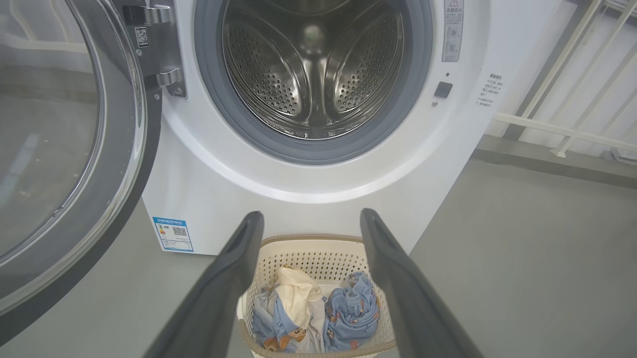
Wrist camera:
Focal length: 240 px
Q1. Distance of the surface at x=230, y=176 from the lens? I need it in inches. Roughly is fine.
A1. 17

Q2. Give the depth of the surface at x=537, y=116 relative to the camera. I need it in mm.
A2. 1169

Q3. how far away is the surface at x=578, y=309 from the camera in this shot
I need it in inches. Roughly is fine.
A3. 24

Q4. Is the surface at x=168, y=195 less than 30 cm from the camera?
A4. No.

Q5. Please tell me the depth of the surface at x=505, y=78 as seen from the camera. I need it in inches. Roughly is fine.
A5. 13

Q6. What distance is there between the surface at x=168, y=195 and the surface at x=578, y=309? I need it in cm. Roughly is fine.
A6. 102

